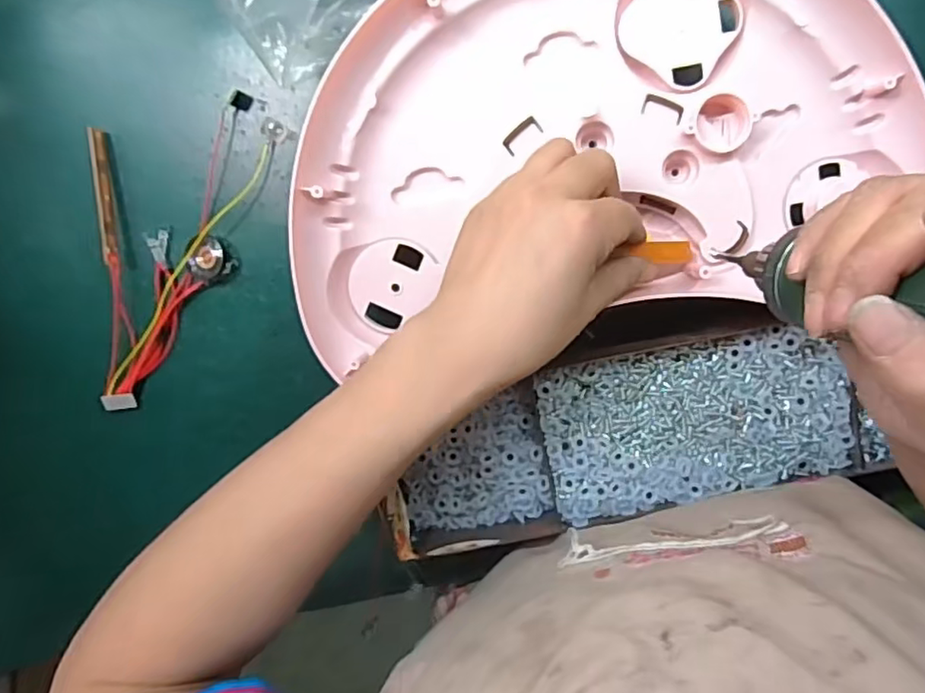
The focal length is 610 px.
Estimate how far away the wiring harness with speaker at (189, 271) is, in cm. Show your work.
Edge pixels: (98, 129), (108, 412)
Real span ≈ 17.5 cm
Span in the image = √((108 − 98)² + (412 − 129)²) = 283 px
Depth = focal length × real span ÷ span in the image = 610 × 17.5 ÷ 283 = 37.7 cm
